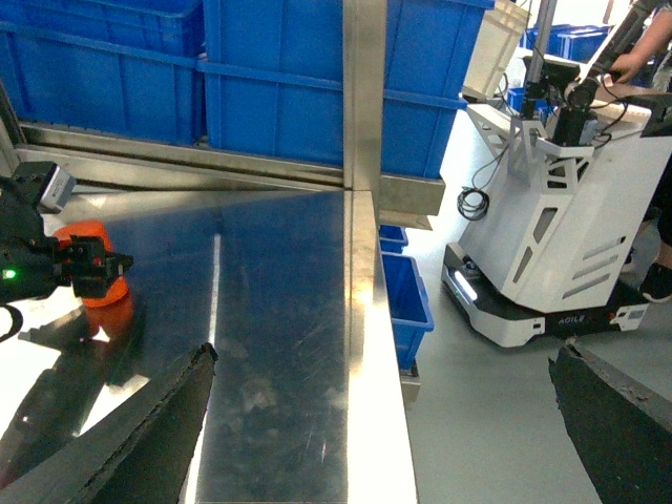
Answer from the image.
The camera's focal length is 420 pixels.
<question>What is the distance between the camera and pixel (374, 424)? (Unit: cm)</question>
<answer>I'd say 32.9 cm.</answer>
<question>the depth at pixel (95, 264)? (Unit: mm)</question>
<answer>Estimated at 394 mm.</answer>
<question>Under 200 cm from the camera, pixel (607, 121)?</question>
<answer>Yes.</answer>
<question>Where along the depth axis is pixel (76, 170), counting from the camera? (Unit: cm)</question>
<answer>Looks like 74.2 cm.</answer>
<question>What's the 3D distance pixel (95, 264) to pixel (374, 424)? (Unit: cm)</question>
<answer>Roughly 29.4 cm.</answer>
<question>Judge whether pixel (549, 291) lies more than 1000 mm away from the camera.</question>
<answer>Yes.</answer>
